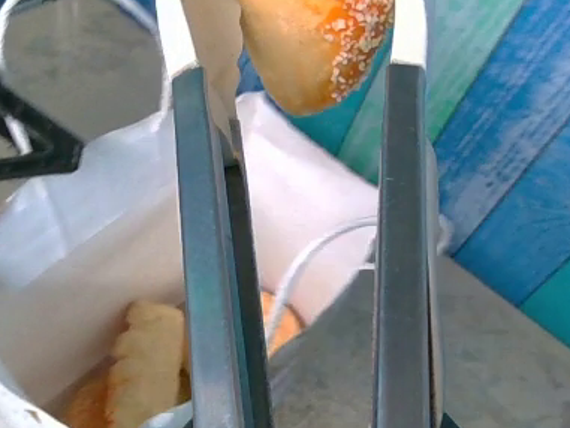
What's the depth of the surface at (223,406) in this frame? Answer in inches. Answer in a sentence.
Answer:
Looking through the camera, the surface at (223,406) is about 3.3 in away.
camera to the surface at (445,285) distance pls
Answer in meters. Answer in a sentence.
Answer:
The z-distance from the camera to the surface at (445,285) is 0.657 m.
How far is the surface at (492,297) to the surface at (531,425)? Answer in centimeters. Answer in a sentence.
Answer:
The vector from the surface at (492,297) to the surface at (531,425) has a length of 15.1 cm.
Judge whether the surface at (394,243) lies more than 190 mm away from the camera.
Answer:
no
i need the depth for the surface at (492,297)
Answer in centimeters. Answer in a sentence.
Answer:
Looking through the camera, the surface at (492,297) is about 66.4 cm away.
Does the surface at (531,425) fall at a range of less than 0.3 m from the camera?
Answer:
no
